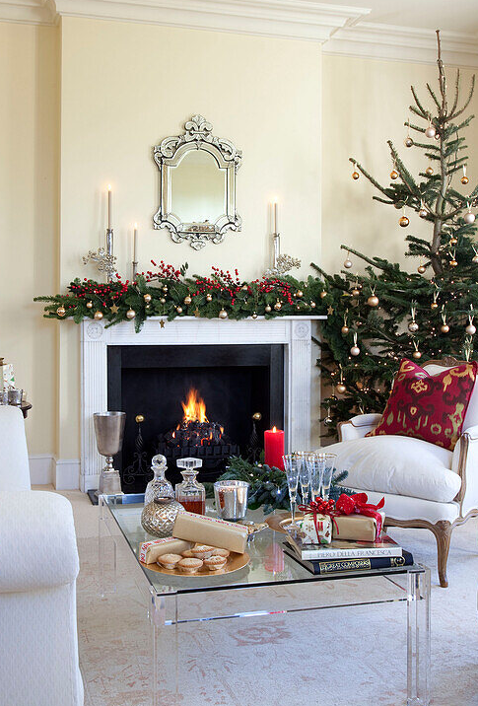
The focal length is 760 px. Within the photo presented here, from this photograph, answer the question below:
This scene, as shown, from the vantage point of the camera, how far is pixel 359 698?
2.20m

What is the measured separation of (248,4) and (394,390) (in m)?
2.79

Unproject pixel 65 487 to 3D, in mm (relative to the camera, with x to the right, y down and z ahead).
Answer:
(-1105, 855, 4824)

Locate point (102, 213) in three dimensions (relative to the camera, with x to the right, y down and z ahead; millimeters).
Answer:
(-871, -893, 4810)

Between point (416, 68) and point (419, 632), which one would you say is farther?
point (416, 68)

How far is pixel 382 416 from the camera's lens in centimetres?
387

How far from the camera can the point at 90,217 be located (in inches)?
188

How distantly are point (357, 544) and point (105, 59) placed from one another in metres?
3.71

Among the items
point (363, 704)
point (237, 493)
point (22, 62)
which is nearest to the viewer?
point (363, 704)

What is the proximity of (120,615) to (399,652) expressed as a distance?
0.97 m

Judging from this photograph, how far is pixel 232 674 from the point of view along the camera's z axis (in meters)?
2.33

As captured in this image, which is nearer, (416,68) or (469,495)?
(469,495)

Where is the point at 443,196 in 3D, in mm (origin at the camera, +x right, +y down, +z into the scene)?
(1295, -990, 4835)

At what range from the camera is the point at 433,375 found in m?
3.81

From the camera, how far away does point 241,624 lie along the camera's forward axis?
273cm

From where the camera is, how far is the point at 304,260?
5239 millimetres

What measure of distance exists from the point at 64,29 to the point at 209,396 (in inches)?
101

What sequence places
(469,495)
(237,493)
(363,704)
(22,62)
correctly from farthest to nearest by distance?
1. (22,62)
2. (469,495)
3. (237,493)
4. (363,704)

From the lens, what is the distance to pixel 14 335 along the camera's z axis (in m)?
4.82

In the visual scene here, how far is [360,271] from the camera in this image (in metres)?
5.47

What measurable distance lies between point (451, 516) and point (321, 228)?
2.74 metres

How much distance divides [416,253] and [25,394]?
8.56 feet

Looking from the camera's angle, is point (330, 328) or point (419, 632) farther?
point (330, 328)
